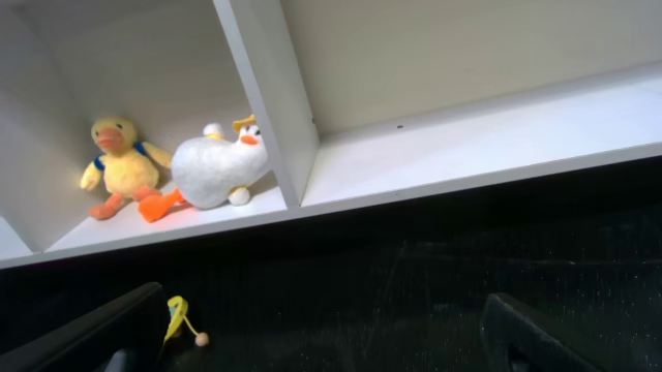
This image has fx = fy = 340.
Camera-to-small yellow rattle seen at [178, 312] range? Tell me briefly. 13.1 in from the camera.
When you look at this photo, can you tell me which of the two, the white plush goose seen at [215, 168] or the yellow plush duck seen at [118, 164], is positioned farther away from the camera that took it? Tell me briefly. The yellow plush duck, it's more distant.
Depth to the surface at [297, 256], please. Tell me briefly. It's 16.0 in away.
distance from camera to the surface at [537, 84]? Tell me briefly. I'd estimate 17.2 in.
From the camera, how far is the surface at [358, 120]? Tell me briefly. It's about 18.6 in away.
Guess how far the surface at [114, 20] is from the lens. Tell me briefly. Around 16.1 in.
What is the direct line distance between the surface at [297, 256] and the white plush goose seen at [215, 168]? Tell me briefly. Best guess: 5.6 in.
